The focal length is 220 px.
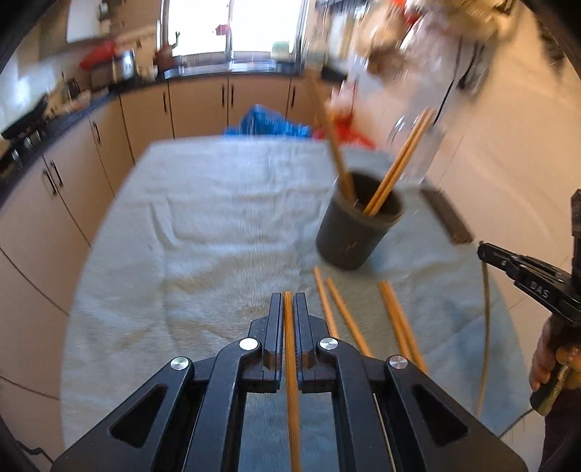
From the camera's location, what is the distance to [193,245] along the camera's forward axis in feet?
0.90

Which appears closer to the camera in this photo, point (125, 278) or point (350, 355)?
point (350, 355)

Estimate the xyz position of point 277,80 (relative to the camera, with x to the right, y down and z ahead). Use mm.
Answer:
(-64, -953, 1067)

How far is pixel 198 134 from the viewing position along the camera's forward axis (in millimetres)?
1237

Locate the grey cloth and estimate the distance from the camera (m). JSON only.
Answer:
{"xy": [199, 217], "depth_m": 0.308}

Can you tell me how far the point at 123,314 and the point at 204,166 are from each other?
1.005ft

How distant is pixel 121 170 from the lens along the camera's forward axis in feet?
3.63

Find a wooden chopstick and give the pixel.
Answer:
[290,363]

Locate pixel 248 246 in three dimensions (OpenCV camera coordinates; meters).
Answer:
(-0.052, 0.006, 0.287)

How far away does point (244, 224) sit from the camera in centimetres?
31.2

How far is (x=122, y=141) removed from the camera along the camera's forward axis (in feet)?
3.44

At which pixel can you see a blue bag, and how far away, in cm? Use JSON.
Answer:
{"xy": [264, 123], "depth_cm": 76.9}

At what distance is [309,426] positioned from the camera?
158 mm

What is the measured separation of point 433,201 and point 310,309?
0.40 meters

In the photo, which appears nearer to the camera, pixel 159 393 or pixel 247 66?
pixel 159 393

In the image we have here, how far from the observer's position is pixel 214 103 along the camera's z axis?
1.11 m

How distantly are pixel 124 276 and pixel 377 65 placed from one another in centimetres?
115.2

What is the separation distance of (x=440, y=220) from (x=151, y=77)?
1709mm

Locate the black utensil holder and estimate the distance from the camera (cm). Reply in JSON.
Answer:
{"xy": [354, 236], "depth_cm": 24.0}

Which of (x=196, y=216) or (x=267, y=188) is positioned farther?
(x=267, y=188)

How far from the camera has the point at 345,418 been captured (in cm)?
4.7
